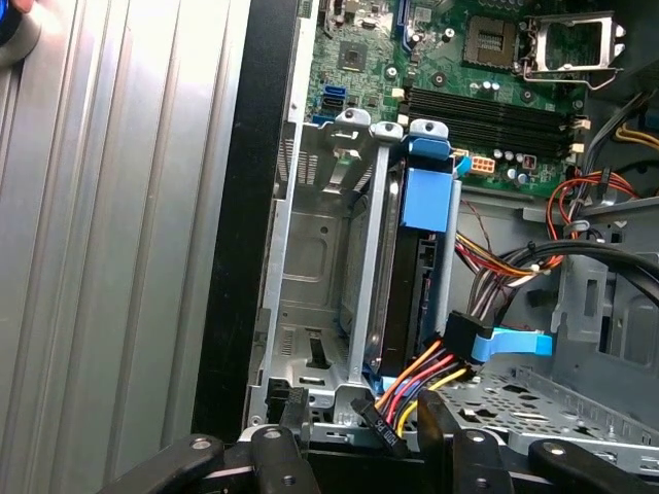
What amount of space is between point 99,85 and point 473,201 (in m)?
0.32

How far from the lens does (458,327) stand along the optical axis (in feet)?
0.47

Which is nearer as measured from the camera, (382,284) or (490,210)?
(382,284)

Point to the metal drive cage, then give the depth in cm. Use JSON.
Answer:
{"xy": [310, 256], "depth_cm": 33.1}

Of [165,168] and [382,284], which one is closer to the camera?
[382,284]

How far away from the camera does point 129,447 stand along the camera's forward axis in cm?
31.9

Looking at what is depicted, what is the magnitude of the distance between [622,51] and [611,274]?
0.575 ft

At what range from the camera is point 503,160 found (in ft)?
1.06

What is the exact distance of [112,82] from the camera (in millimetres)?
327

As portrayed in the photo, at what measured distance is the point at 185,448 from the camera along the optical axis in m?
0.10

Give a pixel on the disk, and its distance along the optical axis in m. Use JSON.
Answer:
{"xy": [416, 297], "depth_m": 0.183}

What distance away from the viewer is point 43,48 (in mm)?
322

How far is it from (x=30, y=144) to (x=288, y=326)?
0.823 ft

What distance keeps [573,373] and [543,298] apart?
62 millimetres

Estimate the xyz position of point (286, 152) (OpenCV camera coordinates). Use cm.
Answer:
(-1.7, -4.1, 16.7)

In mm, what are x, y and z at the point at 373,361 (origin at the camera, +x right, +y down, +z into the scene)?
(20, 49, 183)

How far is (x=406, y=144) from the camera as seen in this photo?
183 millimetres

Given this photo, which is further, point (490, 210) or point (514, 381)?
point (490, 210)

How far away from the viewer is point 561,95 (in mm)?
333
